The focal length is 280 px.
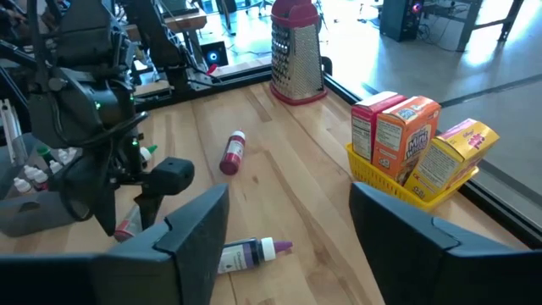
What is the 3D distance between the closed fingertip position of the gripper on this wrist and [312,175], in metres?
0.372

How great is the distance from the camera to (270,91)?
2.414 feet

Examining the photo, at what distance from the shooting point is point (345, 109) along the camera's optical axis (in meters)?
0.628

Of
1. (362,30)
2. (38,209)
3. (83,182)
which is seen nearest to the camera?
(83,182)

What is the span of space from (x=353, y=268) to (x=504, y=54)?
10.959 ft

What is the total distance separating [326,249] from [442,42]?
342.3 cm

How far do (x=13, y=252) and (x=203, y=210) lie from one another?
0.506m

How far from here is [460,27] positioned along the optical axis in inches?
109.33

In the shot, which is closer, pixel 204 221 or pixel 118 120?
pixel 204 221

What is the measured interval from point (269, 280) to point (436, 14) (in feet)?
11.726

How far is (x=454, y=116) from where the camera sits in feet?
6.441

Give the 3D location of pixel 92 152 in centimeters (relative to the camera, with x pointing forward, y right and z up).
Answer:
(31.1, -20.1, -0.3)

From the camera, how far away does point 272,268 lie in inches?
13.85

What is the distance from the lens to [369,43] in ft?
10.646

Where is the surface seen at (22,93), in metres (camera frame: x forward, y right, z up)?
(0.628, -0.567, 0.128)

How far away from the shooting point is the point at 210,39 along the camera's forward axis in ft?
7.787

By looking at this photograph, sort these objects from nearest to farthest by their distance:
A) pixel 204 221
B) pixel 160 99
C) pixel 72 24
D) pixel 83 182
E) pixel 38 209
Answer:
1. pixel 204 221
2. pixel 83 182
3. pixel 72 24
4. pixel 38 209
5. pixel 160 99

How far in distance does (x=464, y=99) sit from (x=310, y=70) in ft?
6.734

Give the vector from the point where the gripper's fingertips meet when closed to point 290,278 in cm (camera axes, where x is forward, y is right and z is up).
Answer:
(22.9, 1.6, -14.0)

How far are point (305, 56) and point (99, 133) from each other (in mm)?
459

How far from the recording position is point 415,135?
1.152 feet

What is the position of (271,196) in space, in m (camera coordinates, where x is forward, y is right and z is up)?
(0.447, 0.003, -0.076)

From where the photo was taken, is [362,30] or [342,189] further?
[362,30]

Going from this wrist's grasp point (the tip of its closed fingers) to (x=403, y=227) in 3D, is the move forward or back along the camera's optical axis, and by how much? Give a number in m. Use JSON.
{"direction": "back", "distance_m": 0.037}

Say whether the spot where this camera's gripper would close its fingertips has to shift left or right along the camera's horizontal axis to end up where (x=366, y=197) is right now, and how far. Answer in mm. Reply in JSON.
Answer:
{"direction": "right", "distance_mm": 22}

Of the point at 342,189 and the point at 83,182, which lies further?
the point at 342,189

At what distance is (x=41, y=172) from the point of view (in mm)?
490
